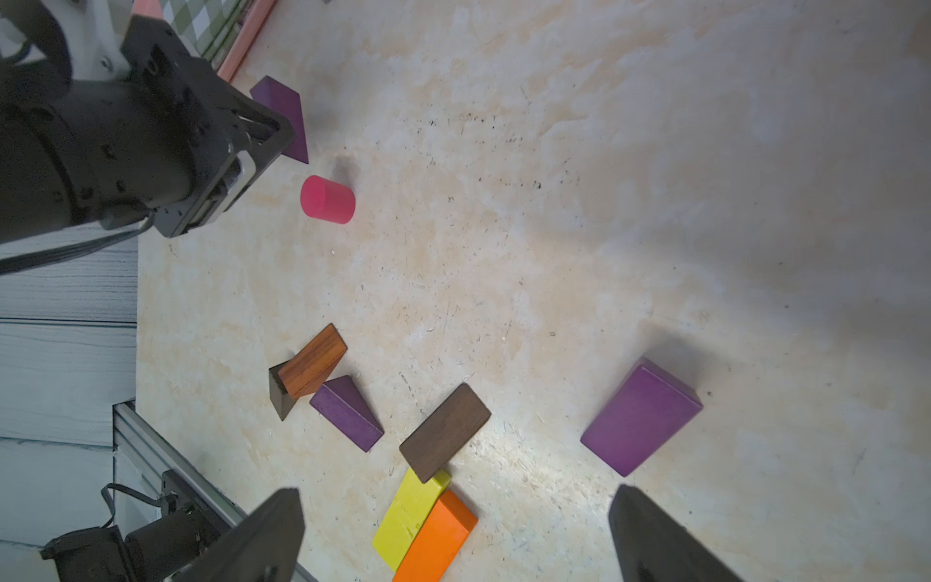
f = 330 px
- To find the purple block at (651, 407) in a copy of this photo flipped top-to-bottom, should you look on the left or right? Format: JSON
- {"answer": "right"}
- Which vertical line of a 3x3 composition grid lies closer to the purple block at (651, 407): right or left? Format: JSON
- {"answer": "right"}
